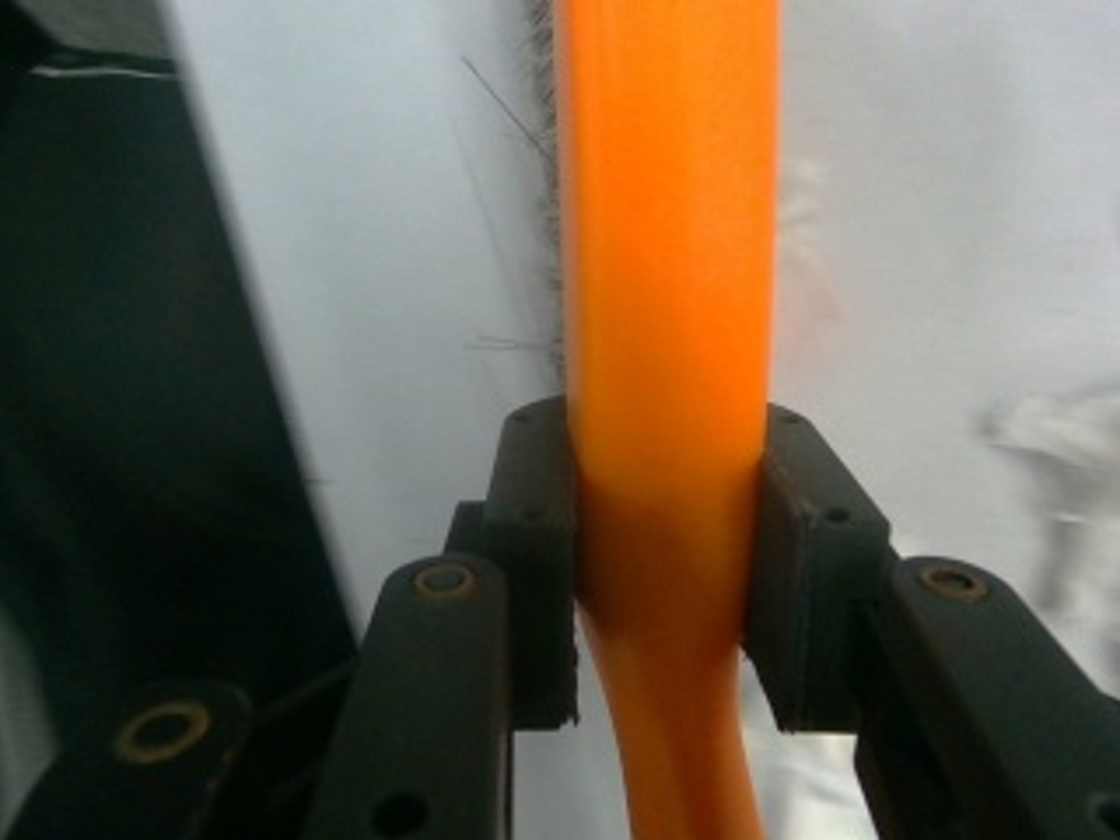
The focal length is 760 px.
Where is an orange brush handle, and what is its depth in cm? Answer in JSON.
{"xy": [670, 61], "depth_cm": 7.6}
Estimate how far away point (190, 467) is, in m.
0.25
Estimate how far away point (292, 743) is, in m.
0.07
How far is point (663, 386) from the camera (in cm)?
8.3
